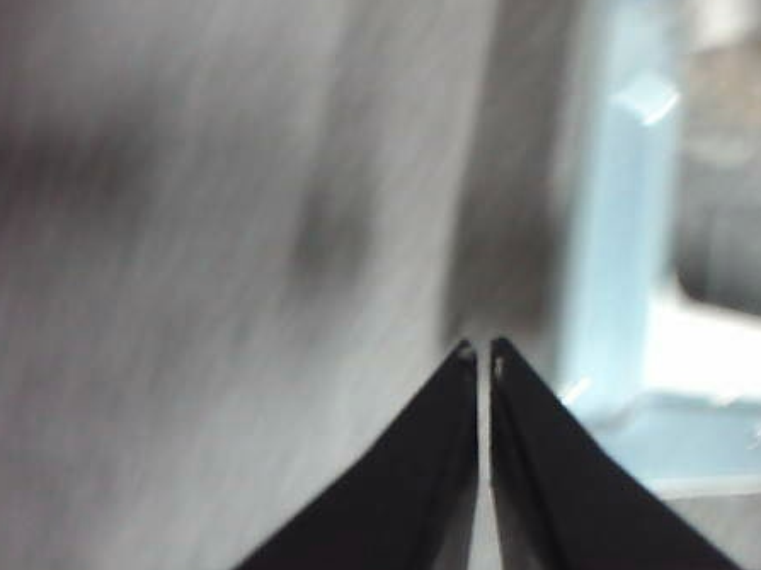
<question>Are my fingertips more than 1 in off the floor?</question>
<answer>Yes</answer>
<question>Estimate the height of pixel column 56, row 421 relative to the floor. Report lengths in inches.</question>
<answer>Its height is 0.0 in.</answer>
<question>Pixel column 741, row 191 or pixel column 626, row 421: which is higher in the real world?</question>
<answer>Pixel column 626, row 421 is higher.</answer>
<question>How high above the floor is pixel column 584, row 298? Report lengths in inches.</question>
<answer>Its height is 1.7 in.</answer>
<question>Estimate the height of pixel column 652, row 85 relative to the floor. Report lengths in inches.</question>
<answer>It's 1.7 in up.</answer>
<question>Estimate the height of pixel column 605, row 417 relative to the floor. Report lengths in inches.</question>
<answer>Its height is 1.7 in.</answer>
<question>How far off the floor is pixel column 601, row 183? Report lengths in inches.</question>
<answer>Its height is 1.7 in.</answer>
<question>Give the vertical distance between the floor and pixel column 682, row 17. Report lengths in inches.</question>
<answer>It's 1.7 in up.</answer>
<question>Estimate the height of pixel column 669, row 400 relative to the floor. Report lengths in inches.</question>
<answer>Its height is 1.7 in.</answer>
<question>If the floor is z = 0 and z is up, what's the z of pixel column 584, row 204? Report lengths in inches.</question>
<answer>It's 1.6 in up.</answer>
